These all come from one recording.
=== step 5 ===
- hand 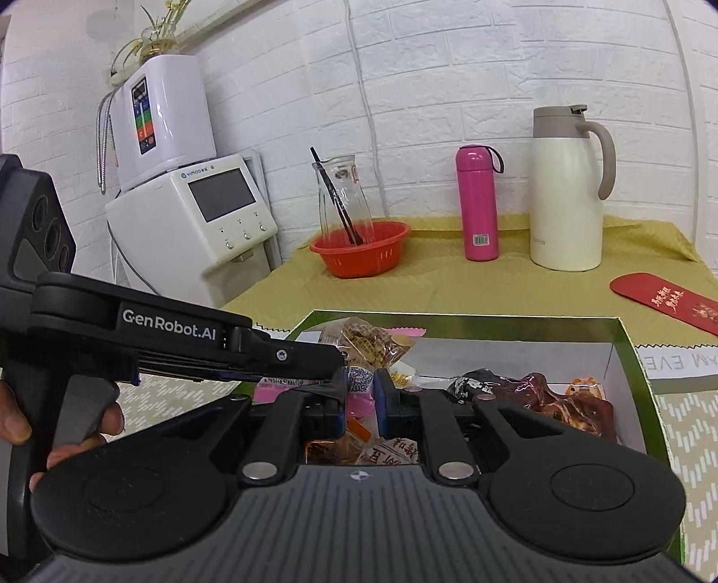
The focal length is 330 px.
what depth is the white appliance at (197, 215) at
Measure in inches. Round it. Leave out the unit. 24
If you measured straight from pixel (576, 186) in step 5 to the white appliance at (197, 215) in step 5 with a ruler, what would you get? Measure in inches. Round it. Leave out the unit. 27
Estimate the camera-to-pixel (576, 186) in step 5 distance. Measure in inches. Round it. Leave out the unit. 16
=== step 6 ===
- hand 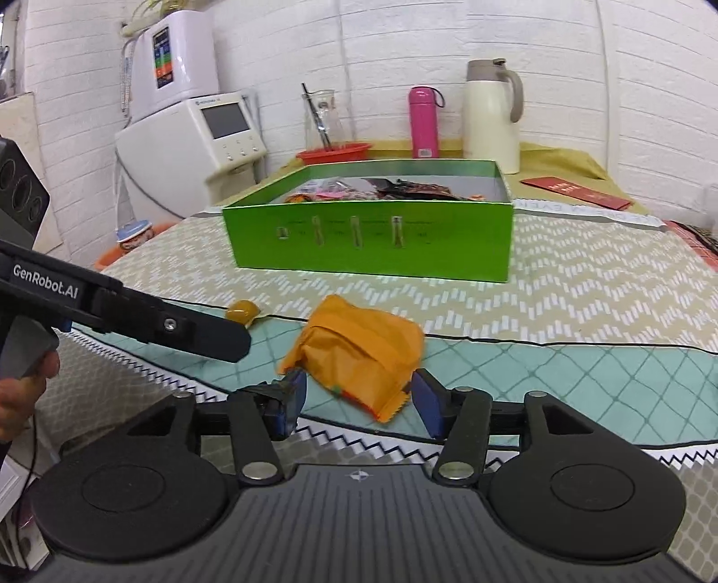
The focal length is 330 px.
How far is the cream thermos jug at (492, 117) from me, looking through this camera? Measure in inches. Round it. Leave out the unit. 23
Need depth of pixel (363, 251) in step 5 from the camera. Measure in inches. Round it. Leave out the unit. 21
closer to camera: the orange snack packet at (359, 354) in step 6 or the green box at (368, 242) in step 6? orange snack packet
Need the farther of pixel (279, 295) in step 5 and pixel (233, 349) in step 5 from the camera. pixel (279, 295) in step 5
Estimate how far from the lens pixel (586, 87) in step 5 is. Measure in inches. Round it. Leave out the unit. 16
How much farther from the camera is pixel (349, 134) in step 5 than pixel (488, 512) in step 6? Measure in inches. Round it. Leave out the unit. 23
